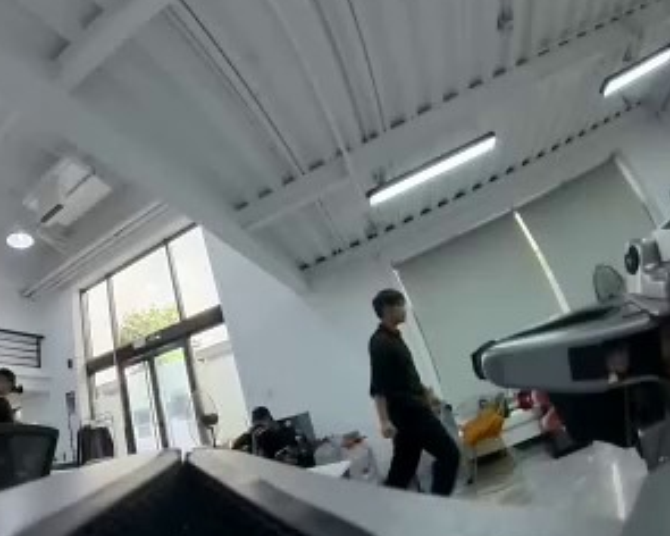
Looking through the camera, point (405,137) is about 2864mm away.
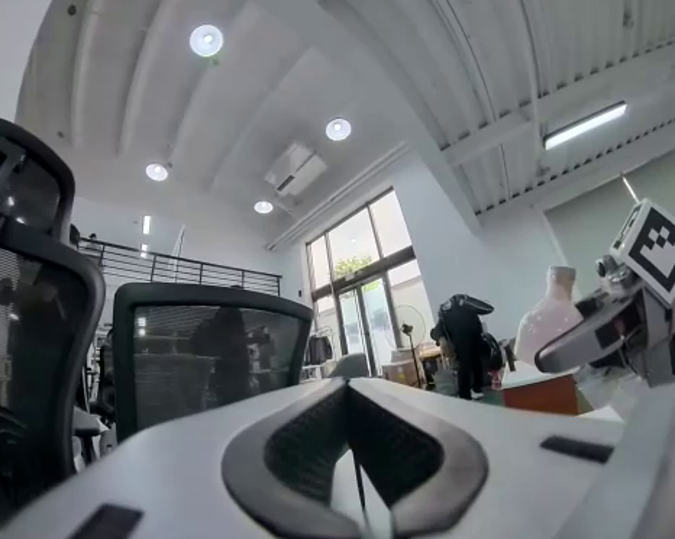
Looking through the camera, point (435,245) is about 3982mm away.
